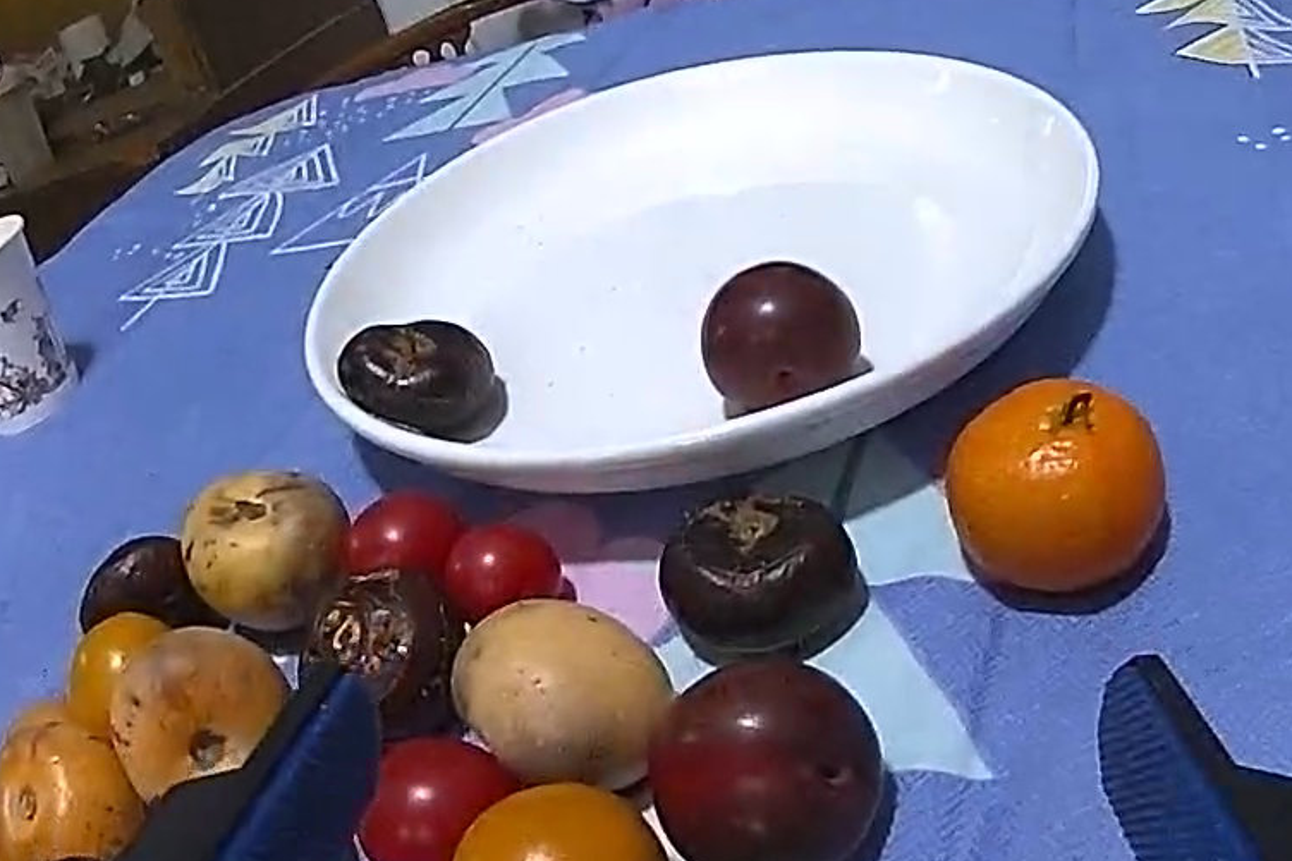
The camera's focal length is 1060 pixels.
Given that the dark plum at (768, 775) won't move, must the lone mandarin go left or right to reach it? Left.
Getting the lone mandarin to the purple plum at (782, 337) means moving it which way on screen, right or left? Left.
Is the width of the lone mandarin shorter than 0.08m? Yes.
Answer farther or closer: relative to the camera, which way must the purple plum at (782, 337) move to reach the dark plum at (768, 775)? Closer.
